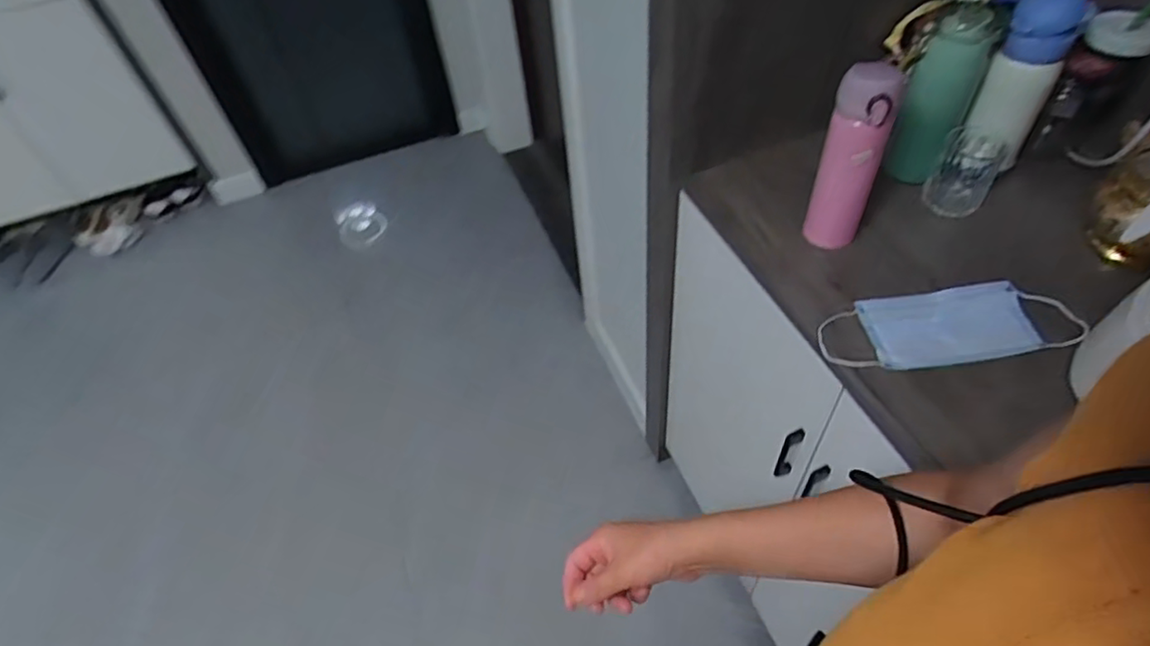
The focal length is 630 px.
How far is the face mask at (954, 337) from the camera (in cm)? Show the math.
Edges: (818, 349), (1073, 312)
Actual size ≈ 27.8 cm
Size in the image = √((1073 - 818)² + (349 - 312)²) = 258 px
Distance = focal length × actual size / size in the image = 630 × 27.8 / 258 = 67.9 cm
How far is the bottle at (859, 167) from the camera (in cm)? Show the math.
Edges: (879, 60), (825, 250)
Actual size ≈ 21.7 cm
Size in the image = √((879 - 825)² + (250 - 60)²) = 198 px
Distance = focal length × actual size / size in the image = 630 × 21.7 / 198 = 69.0 cm
